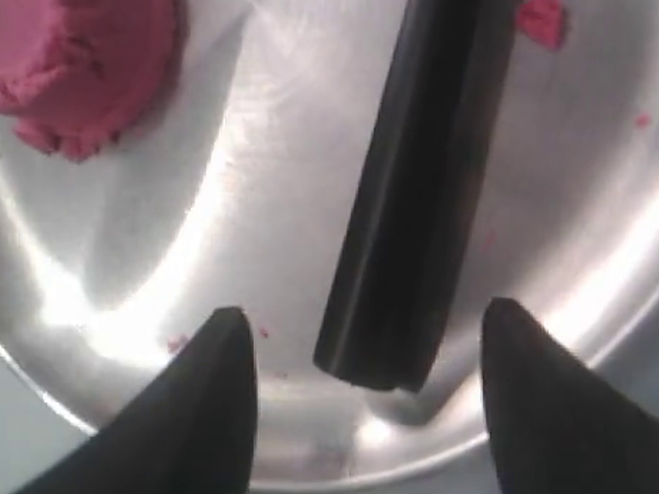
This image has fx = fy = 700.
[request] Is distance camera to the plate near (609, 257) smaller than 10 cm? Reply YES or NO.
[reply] NO
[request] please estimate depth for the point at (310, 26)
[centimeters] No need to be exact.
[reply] 19 cm
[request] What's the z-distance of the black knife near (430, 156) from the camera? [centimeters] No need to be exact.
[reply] 17 cm
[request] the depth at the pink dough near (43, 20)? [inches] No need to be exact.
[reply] 7 in
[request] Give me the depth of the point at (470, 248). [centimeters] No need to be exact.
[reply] 17 cm
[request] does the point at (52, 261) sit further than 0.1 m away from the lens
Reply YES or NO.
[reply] YES
